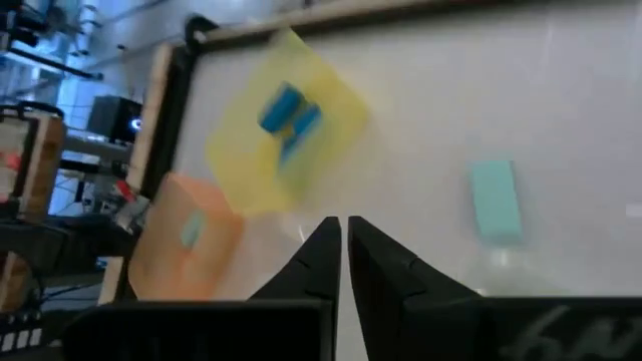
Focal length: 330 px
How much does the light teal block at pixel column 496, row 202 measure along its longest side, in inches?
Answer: Measured along its longest side, the light teal block at pixel column 496, row 202 is about 2.7 inches.
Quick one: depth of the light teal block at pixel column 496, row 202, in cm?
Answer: The light teal block at pixel column 496, row 202 is at a depth of 25.3 centimeters.
